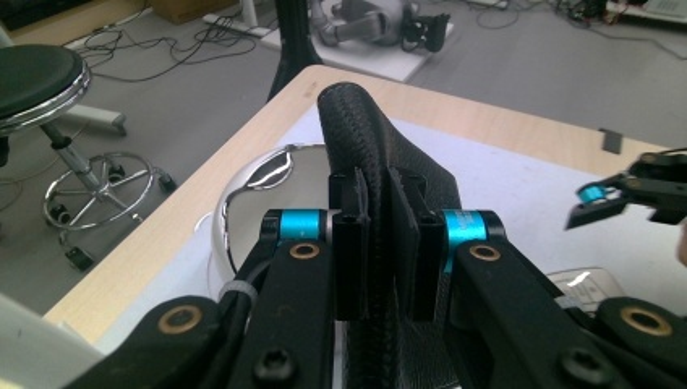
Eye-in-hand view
distance from camera to the spot at (514, 67) ... 1.7 metres.
the spot at (219, 91) distance from lens ... 1.6 metres.
the spot at (576, 101) distance from lens ... 1.5 metres.
measured depth of the spot at (183, 242) ... 0.3 metres.
nearer item, the spot at (227, 47) vs the spot at (36, 96) ... The spot at (36, 96).
depth at the spot at (146, 133) ... 1.4 metres.
